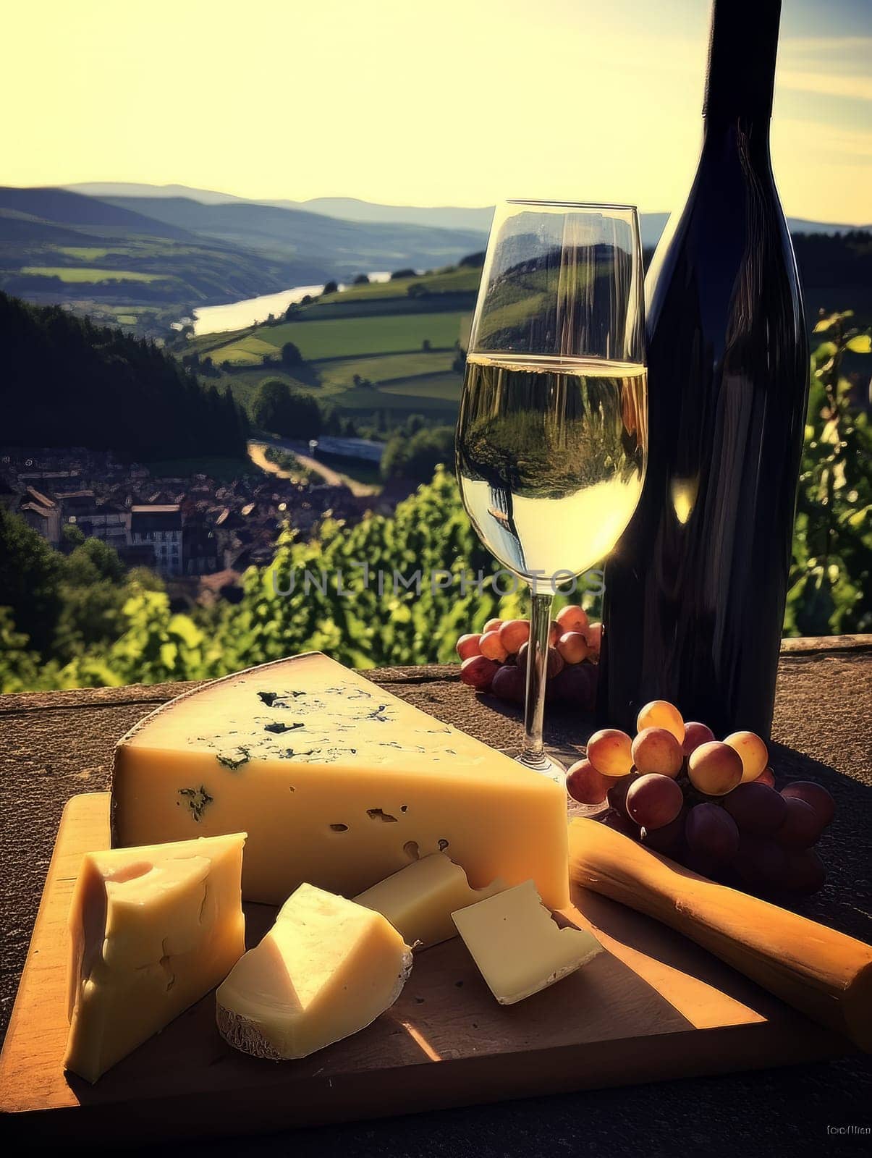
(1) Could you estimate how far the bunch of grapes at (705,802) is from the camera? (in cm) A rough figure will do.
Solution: 54 centimeters
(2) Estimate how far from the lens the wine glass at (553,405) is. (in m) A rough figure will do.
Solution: 0.55 meters
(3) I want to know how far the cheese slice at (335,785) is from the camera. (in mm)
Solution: 538 millimeters
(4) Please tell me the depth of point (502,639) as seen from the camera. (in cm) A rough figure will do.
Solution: 65 centimeters
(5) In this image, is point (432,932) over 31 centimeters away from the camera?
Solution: Yes
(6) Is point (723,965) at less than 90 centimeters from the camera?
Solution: Yes
